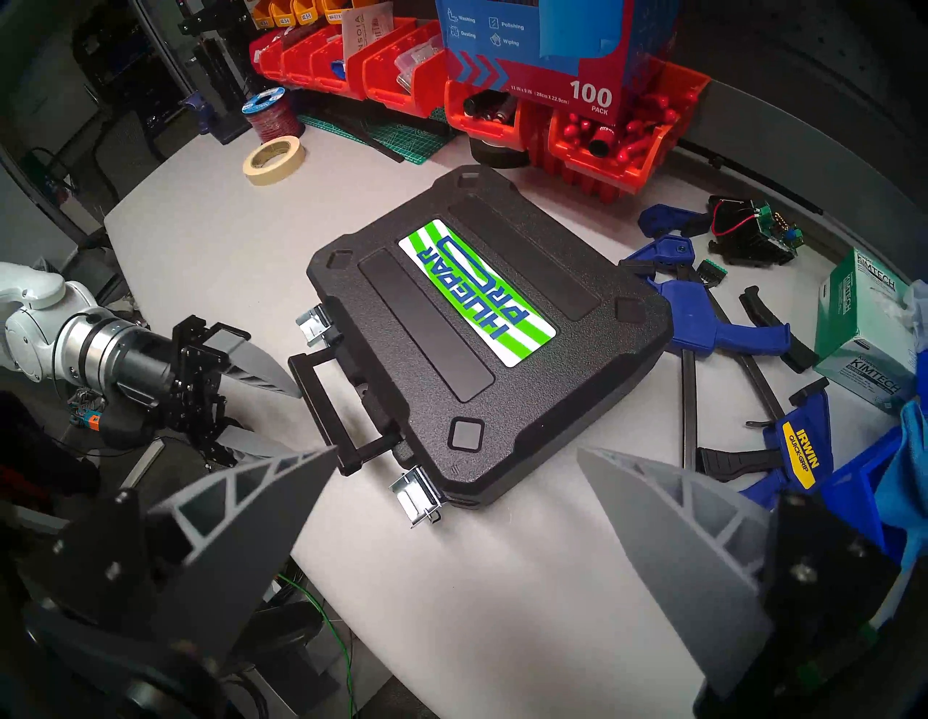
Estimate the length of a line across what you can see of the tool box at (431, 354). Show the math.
Physical size ≈ 25.5 cm
Opposite edges: (326, 439), (578, 238)
Size in pixels = √((578 - 326)² + (439 - 238)²) = 322 px
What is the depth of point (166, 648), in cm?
4.3
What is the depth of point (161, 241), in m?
0.574
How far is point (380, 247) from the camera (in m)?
0.305
